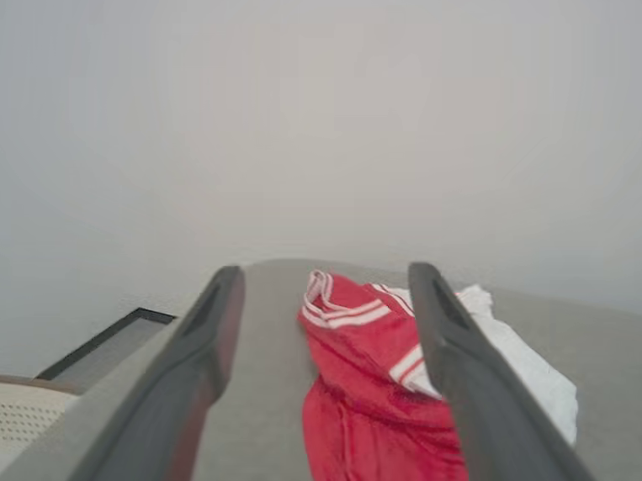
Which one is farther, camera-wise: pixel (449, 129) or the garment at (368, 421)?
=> Pixel (449, 129).
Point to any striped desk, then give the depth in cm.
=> Can't see any striped desk.
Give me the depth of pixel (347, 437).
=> 28.7 cm.
